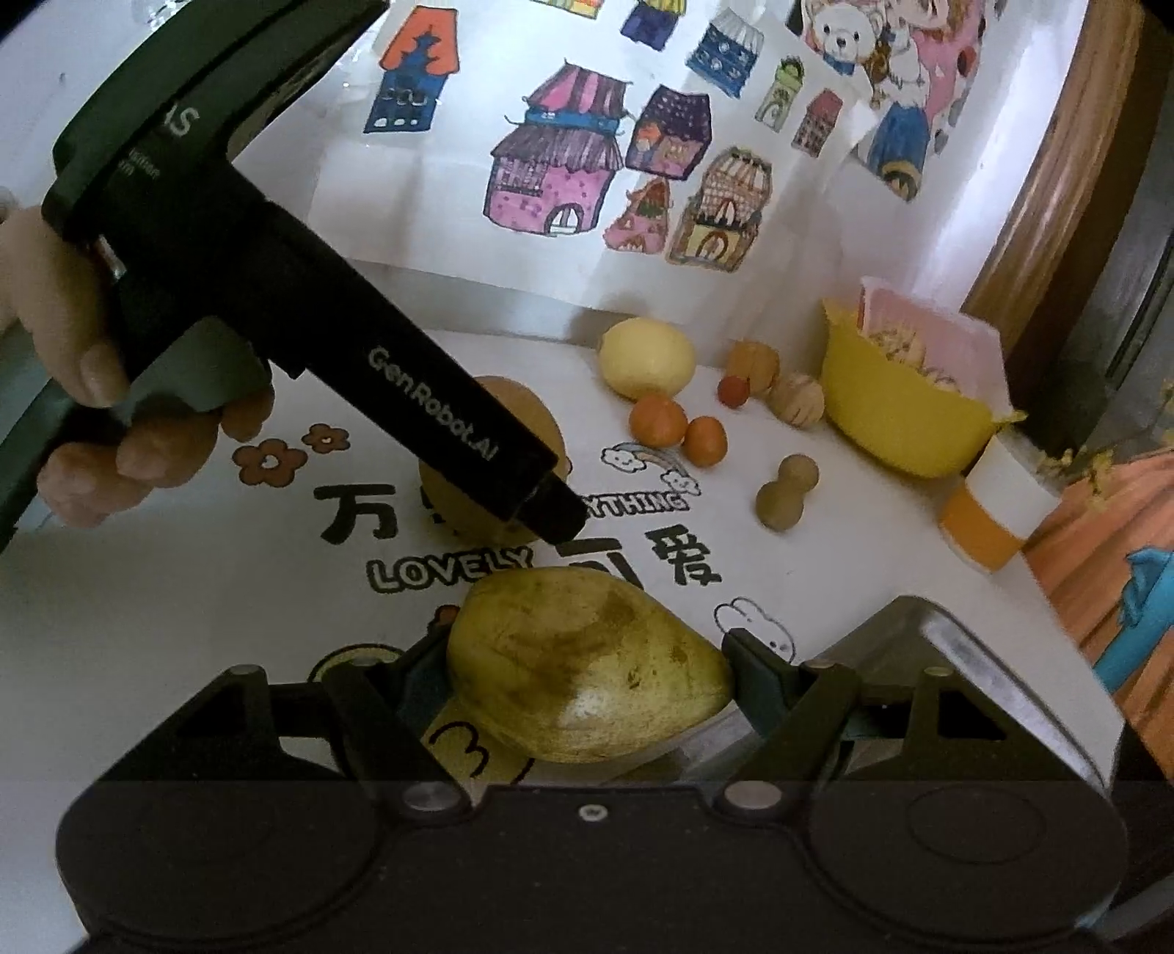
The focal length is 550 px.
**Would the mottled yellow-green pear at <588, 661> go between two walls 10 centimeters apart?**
yep

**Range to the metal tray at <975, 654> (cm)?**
25.5 centimeters, roughly.

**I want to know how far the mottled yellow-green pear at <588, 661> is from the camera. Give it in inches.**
Roughly 4.2 inches.

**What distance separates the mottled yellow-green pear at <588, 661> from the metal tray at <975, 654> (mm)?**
Looks like 275 millimeters.

